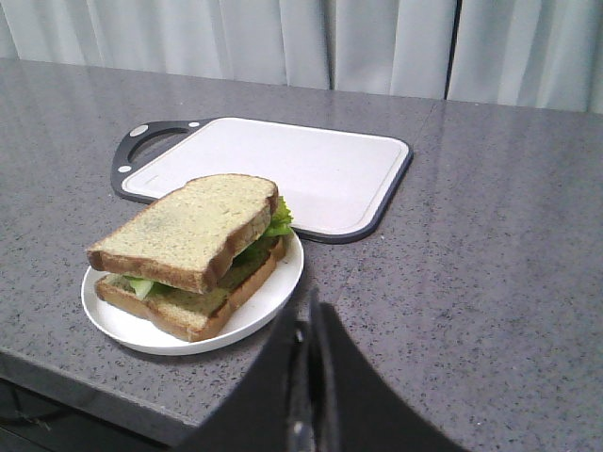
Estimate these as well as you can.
[INFO] larger camera distance the spot at (414, 182) or the spot at (523, 432): the spot at (414, 182)
[INFO] line length the spot at (90, 221) to the spot at (414, 182): 36.0 centimetres
[INFO] the spot at (118, 202) depth (from camera): 52.8 centimetres
[INFO] more remote of the spot at (90, 221) and the spot at (197, 209): the spot at (90, 221)
[INFO] the spot at (122, 323) depth: 36.4 centimetres
[INFO] the spot at (374, 168) depth from viewpoint: 55.4 centimetres
[INFO] Distance (the spot at (374, 168), the spot at (523, 432)): 33.4 centimetres
